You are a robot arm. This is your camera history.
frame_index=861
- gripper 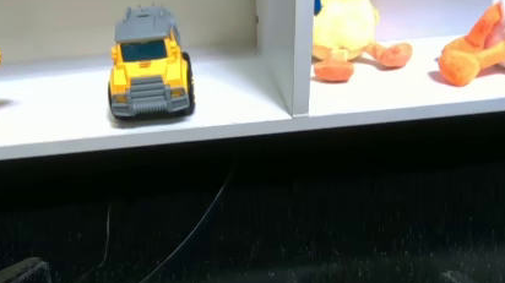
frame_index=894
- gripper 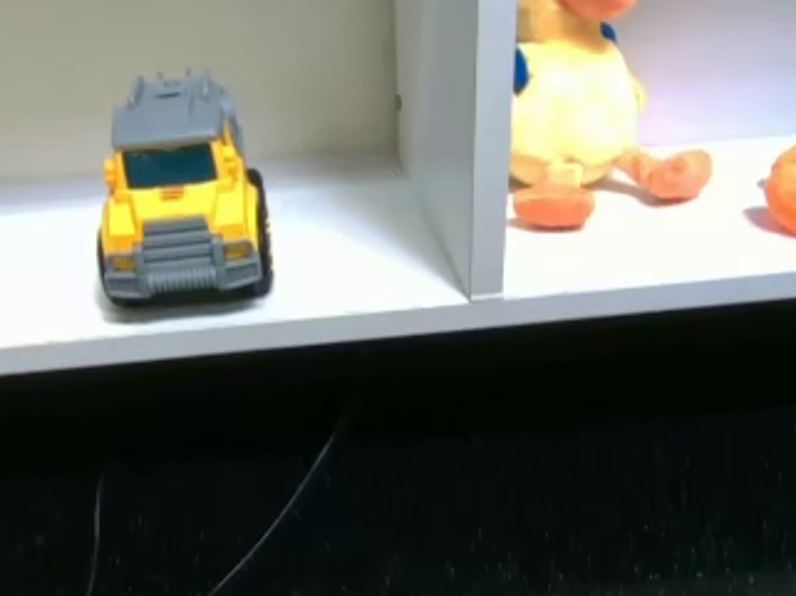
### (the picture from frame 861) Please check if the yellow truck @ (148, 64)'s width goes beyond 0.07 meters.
no

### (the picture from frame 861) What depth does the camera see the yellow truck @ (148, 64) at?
0.281 meters

